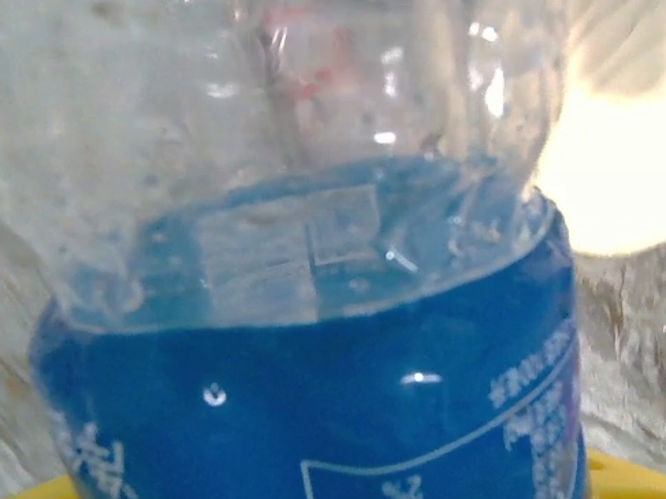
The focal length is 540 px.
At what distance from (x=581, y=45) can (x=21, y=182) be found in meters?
0.264

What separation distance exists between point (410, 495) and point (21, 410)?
0.226 m

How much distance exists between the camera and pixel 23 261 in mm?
245

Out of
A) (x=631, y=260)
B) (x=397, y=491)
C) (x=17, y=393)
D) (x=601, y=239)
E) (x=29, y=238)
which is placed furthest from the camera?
(x=631, y=260)

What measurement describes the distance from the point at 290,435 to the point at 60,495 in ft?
0.142

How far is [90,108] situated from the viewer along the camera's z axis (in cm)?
26.5

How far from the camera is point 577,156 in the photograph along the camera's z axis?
0.267 m

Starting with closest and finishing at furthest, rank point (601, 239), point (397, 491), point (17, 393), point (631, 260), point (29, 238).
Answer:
1. point (397, 491)
2. point (17, 393)
3. point (29, 238)
4. point (601, 239)
5. point (631, 260)

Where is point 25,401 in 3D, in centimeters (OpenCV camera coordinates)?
(-12.7, 6.3, 22.2)

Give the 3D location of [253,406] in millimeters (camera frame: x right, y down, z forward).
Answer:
(-7, 14, 47)

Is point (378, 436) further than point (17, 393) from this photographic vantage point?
No

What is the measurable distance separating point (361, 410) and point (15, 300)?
0.238m

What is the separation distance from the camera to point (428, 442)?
4.6 cm

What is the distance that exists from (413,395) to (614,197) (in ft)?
0.895

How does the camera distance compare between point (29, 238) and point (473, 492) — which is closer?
point (473, 492)

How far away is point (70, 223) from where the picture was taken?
0.256 meters

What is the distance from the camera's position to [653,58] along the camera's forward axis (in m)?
0.211

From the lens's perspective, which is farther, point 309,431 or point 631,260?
point 631,260

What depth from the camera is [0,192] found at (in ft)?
0.836

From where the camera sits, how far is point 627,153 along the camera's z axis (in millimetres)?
249

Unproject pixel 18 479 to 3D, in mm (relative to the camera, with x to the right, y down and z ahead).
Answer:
(-124, 91, 211)

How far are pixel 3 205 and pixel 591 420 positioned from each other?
0.323 metres

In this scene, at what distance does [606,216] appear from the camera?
29.3cm
